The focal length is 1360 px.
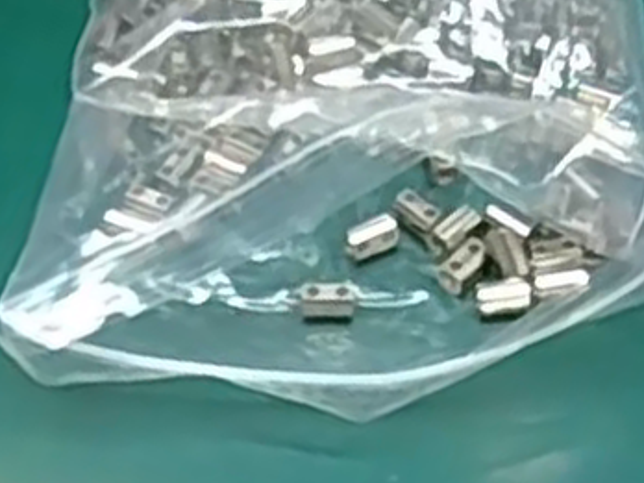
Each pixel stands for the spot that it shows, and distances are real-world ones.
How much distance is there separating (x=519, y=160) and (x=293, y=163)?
6.7cm

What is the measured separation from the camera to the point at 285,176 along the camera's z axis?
15.90 inches

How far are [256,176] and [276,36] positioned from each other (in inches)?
1.86

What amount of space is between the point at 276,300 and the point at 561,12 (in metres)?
0.135

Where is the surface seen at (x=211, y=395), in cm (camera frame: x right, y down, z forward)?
(-2.8, 4.0, 36.5)

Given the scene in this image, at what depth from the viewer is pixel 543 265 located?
0.377 metres

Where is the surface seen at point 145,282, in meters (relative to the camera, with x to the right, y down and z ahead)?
(-0.048, 0.011, 0.381)

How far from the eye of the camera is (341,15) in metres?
0.426

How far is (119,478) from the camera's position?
353 mm

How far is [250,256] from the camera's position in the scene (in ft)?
1.286

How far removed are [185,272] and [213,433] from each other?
0.162 ft

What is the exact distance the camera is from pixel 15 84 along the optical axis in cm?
43.3

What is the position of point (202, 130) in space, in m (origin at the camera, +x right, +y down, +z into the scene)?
(-0.035, -0.033, 0.407)

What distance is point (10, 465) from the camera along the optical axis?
355 mm

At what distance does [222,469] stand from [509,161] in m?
0.120

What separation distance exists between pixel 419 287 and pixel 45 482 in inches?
4.36

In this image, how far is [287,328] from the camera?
376mm

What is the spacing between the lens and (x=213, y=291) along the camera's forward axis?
15.13 inches
